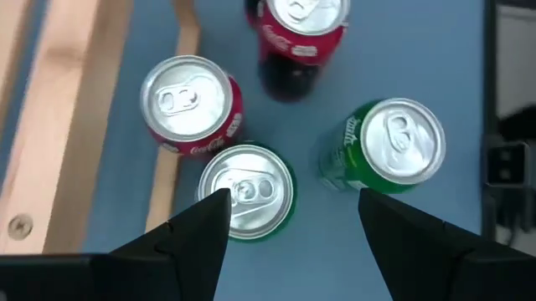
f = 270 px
<question>With a reach of 5 centimeters from the fingertips, would the gripper be unable to touch the red cola can near [302, 24] without moving the arm?</question>
<answer>Yes</answer>
<question>Should the gripper move to the right or to the left in order to pull away from the green Sprite can near [246, 170]?</question>
<answer>right</answer>
<question>Compared with the green Sprite can near [246, 170], is the red cola can near [302, 24] down or up in the picture?</question>
<answer>up</answer>
